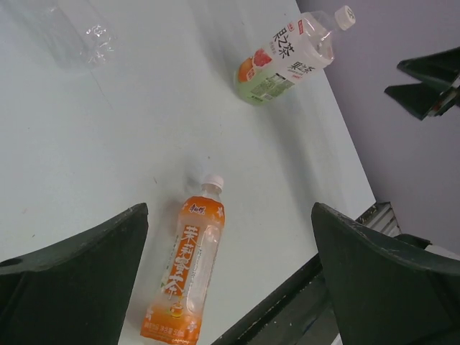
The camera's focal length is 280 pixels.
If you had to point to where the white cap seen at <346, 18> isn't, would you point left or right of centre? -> Left.
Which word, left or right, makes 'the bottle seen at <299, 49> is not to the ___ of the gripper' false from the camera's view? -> Right.
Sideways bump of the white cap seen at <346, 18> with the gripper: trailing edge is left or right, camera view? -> Left.
